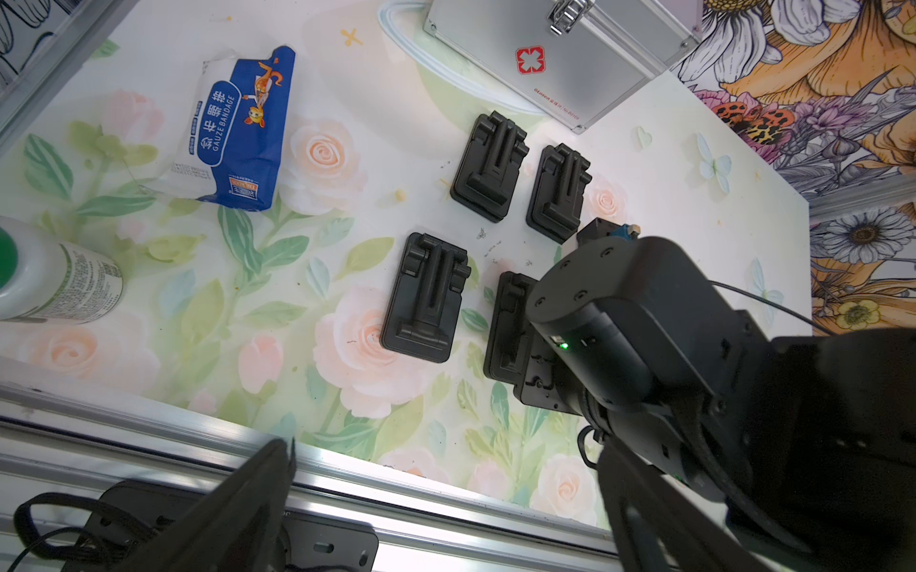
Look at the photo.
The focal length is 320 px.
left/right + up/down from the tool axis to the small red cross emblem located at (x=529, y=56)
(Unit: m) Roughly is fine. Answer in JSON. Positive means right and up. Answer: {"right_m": 0.10, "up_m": 0.13}
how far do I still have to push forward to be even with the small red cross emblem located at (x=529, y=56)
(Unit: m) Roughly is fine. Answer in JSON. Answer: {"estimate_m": 0.39}
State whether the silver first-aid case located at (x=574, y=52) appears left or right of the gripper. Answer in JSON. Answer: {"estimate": "right"}
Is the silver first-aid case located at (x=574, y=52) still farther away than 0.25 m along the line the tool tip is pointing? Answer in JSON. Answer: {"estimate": true}
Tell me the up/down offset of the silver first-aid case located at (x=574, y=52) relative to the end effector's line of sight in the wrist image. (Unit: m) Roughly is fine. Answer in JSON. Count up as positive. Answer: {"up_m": 0.14}
